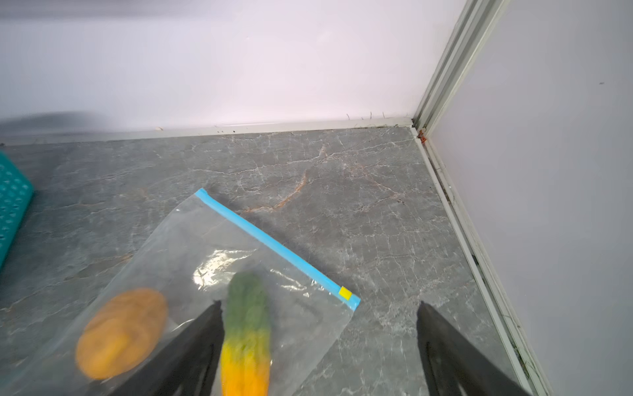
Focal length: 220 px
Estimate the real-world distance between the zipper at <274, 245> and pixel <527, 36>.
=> about 40.0 centimetres
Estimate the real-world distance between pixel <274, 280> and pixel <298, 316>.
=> about 5.1 centimetres
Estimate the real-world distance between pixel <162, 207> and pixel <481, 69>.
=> about 51.7 centimetres
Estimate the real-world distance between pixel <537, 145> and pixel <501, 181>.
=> about 5.9 centimetres
